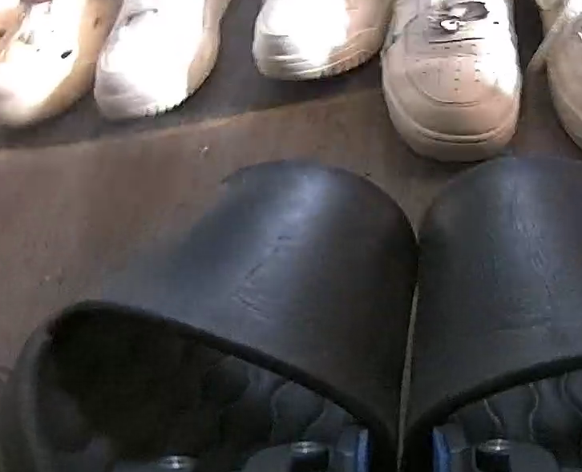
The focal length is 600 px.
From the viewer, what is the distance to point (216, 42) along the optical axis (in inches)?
19.72

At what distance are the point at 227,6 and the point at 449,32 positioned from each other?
257 mm

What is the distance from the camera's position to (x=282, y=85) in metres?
0.48

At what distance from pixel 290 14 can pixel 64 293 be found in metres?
0.27

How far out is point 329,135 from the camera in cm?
43.4

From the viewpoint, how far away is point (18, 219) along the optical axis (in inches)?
18.72

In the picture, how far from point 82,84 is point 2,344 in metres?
0.24

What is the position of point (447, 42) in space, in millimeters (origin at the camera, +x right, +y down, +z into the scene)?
(104, -135, 387)

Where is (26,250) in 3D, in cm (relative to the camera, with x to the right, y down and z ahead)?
(-21.7, 0.7, 45.4)

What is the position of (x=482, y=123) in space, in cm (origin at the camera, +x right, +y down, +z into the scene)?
(12.2, -7.5, 36.9)

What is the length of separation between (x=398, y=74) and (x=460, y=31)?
5.3 cm

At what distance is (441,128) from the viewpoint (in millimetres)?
381

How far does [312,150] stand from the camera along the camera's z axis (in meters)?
0.43

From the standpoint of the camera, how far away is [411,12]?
0.42 meters

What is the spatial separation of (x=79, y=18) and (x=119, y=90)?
0.391ft

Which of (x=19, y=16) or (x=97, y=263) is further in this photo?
(x=19, y=16)

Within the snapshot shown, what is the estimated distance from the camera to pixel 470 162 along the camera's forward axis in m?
0.39

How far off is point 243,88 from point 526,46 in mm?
228

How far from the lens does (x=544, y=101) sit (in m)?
0.40
